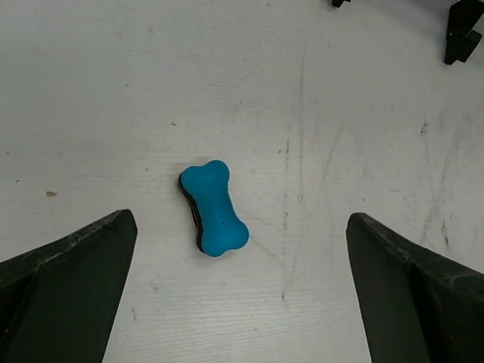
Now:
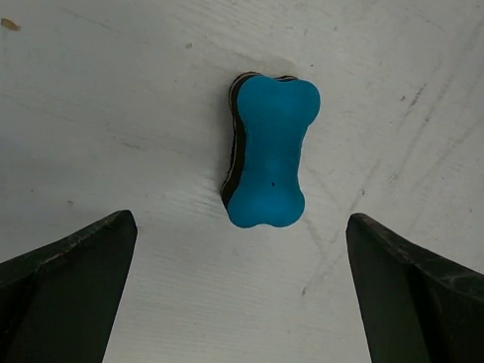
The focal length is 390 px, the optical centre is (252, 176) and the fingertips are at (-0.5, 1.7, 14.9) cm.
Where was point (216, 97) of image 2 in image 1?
[172, 191]
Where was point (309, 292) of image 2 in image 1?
[287, 295]
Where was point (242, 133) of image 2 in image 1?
[193, 201]
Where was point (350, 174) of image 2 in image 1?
[272, 205]
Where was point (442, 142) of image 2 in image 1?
[318, 166]
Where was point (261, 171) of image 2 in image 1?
[212, 218]
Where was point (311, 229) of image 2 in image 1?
[265, 250]
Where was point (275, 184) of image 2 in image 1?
[224, 223]
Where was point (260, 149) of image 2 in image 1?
[205, 206]
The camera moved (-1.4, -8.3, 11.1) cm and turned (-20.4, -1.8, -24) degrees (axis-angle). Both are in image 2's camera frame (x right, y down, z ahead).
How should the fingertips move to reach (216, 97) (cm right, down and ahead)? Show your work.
Match in image 1: (172, 191)
Lens distortion: small
Corrected for the turn = (172, 191) rotated by (20.4, 1.8, 24) degrees = (211, 18)
Parallax in y = 18 − 97 = -79 px
Pixels from centre = 18 − 176 = -158 px
Depth = (focal length × move down − pixels from centre × move ahead) / parallax = (390 × (-8.3) − (-158) × 11.1) / (-79) = (-3237 − (-1753.8)) / (-79) = -1483.2 / (-79) = 18.8 cm
Right of the camera = (x − centre x) × depth / focal length = (216 − 252) × 18.8 / 390 = -1.7 cm
Down from the camera = (y − centre y) × depth / focal length = (97 − 176) × 18.8 / 390 = -3.8 cm
From the fingertips = (right, down, depth) − fingertips = (-1.7, -3.8, 18.8) − (-0.5, 1.7, 14.9) = (-1.2, -5.5, 3.9) cm
Between the fingers? no
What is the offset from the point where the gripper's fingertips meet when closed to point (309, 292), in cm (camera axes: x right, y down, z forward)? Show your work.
Match in image 1: (287, 295)
Lens distortion: small
Corrected for the turn = (287, 295) rotated by (20.4, 1.8, 24) degrees = (276, 163)
Parallax in y = 163 − 292 = -129 px
Pixels from centre = 163 − 176 = -13 px
Depth = (focal length × move down − pixels from centre × move ahead) / parallax = (390 × (-8.3) − (-13) × 11.1) / (-129) = (-3237 − (-144.3)) / (-129) = -3092.7 / (-129) = 24.0 cm
Right of the camera = (x − centre x) × depth / focal length = (309 − 252) × 24.0 / 390 = 3.5 cm
Down from the camera = (y − centre y) × depth / focal length = (292 − 176) × 24.0 / 390 = 7.1 cm
From the fingertips = (right, down, depth) − fingertips = (3.5, 7.1, 24.0) − (-0.5, 1.7, 14.9) = (4.0, 5.4, 9.1) cm
Between the fingers? no
